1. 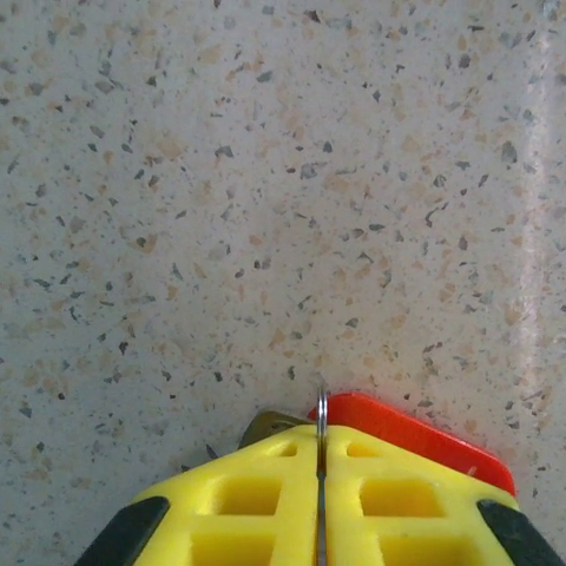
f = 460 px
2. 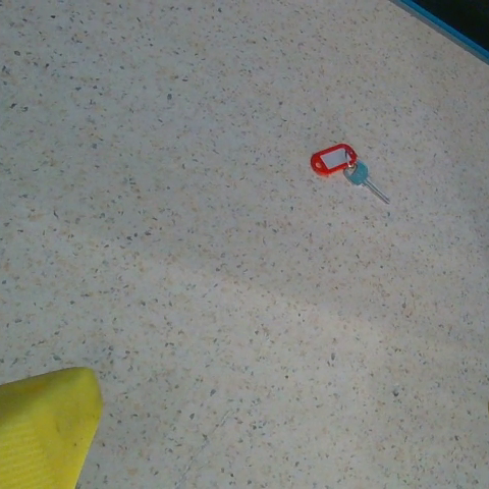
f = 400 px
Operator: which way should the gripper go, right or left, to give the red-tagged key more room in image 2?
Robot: left
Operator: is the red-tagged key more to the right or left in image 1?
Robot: right
